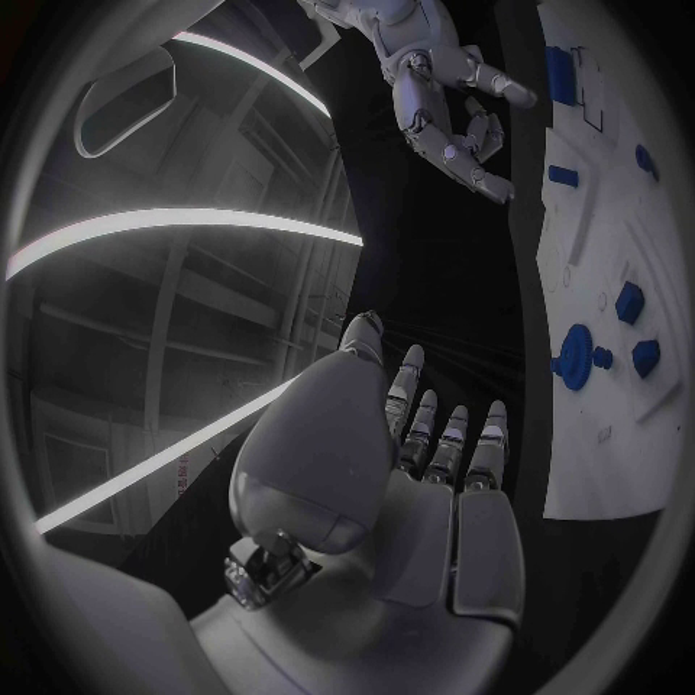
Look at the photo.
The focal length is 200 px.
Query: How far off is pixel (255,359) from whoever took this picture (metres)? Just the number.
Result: 2.24
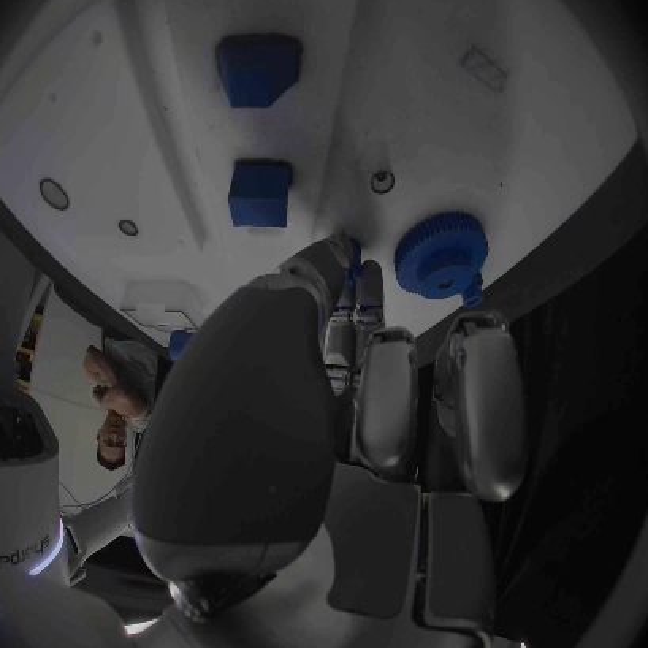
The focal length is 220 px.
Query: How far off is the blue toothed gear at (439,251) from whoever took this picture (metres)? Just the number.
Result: 0.11
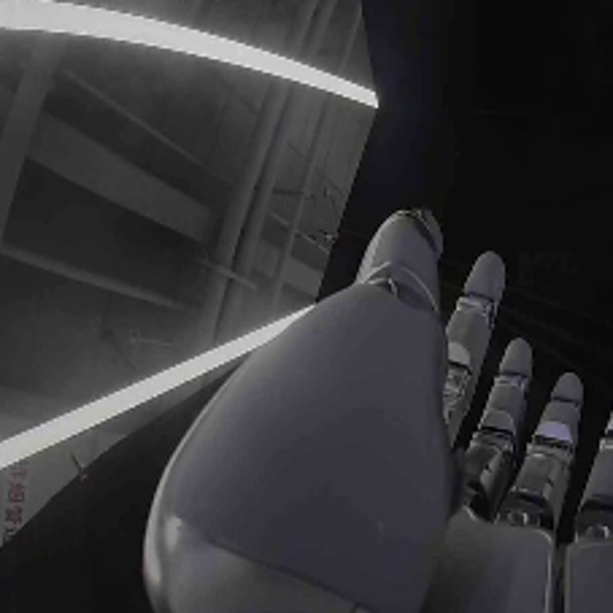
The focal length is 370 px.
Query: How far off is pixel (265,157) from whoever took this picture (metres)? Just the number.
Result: 2.28
